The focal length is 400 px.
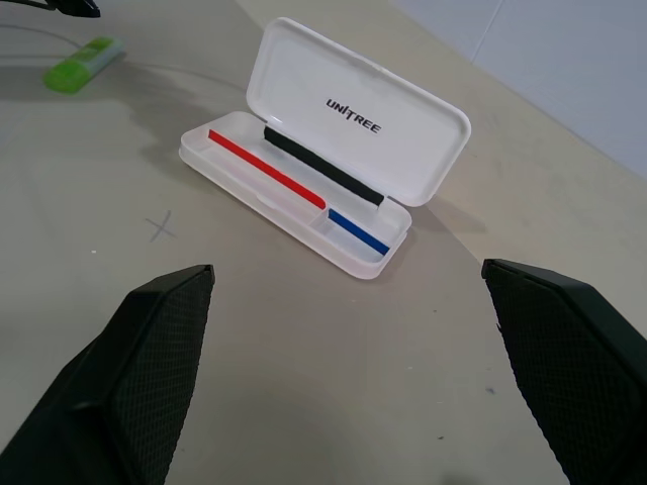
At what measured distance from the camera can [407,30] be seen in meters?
0.712

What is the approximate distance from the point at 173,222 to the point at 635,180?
0.550 m

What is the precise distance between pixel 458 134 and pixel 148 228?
22.9 centimetres

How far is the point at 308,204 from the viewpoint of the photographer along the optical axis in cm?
31.2

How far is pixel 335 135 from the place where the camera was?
1.055 ft

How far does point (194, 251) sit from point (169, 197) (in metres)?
0.059

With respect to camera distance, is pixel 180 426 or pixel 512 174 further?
pixel 512 174

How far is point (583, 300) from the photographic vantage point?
7.1 centimetres

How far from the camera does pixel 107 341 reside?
6.4 centimetres

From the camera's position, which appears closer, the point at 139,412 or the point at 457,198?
the point at 139,412

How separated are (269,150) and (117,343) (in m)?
0.301

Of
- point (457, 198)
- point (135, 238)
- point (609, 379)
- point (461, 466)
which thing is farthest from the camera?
point (457, 198)

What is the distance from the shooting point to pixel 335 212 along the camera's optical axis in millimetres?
309

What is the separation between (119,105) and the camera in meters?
0.371

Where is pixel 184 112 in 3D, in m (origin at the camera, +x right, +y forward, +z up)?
(-0.129, 0.385, 0.127)

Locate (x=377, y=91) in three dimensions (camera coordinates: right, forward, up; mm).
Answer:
(44, 291, 111)

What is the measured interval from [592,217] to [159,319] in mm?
471

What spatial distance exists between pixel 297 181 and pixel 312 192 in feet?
0.060

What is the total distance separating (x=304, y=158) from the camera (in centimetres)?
34.0

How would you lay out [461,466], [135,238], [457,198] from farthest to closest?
[457,198] → [135,238] → [461,466]

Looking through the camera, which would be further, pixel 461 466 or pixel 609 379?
pixel 461 466

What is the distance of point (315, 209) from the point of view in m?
0.310

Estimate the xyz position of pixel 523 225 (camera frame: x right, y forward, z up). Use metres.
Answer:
(0.196, 0.379, 0.017)
